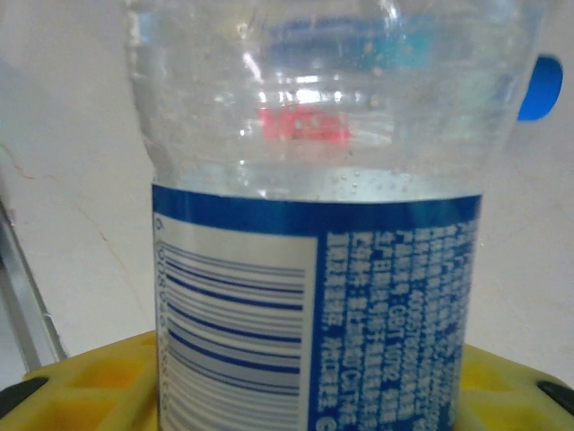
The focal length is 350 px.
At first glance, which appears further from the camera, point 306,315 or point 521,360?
point 521,360

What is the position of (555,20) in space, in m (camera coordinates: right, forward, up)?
(0.158, 0.204, 0.114)

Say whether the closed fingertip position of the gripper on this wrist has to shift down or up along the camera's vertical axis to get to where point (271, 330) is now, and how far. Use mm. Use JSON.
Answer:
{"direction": "up", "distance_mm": 19}

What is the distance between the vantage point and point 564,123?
0.619 feet

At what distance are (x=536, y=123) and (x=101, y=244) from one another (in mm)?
266

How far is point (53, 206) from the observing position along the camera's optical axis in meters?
0.238

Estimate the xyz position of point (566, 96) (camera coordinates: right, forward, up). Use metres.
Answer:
(0.155, 0.192, 0.065)

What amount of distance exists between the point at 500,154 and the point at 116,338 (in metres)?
0.241

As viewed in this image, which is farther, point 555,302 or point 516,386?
point 555,302

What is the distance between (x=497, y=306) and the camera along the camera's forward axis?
173mm

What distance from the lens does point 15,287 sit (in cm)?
22.8

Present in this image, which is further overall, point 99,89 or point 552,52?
point 99,89

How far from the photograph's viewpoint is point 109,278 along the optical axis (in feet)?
0.709

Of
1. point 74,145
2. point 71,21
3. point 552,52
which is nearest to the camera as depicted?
point 552,52

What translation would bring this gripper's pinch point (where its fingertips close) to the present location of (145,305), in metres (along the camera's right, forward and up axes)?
(-0.084, 0.113, -0.020)

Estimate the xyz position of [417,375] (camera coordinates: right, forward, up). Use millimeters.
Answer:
(19, 51, -24)

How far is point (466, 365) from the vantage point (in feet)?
0.232

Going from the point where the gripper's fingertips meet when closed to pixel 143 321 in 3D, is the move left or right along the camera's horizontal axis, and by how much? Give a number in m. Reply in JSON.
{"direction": "left", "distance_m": 0.084}

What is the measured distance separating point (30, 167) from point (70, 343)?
0.130 metres

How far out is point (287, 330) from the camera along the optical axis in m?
0.046

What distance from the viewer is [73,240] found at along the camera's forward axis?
0.228m

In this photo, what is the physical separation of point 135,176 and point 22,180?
0.091m

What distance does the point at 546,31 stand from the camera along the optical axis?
8.01 inches

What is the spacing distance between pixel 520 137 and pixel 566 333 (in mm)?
102

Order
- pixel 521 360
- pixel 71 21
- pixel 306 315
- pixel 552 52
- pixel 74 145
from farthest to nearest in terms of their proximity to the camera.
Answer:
pixel 71 21
pixel 74 145
pixel 552 52
pixel 521 360
pixel 306 315

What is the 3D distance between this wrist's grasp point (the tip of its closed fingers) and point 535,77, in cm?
16.0

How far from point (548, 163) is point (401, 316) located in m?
0.189
